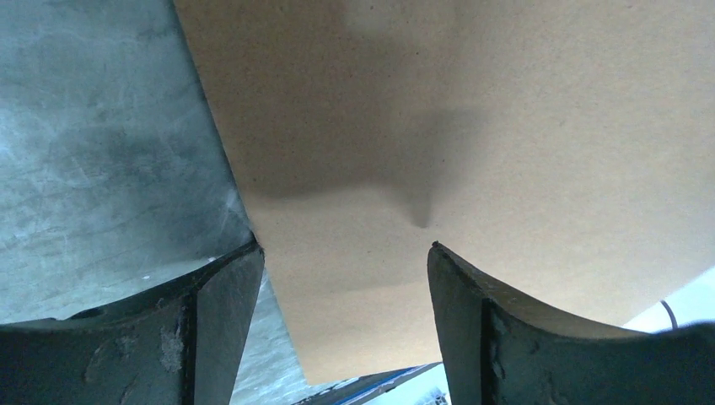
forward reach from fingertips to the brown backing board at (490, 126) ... 2.6 centimetres
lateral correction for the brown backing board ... Right by 5.5 centimetres
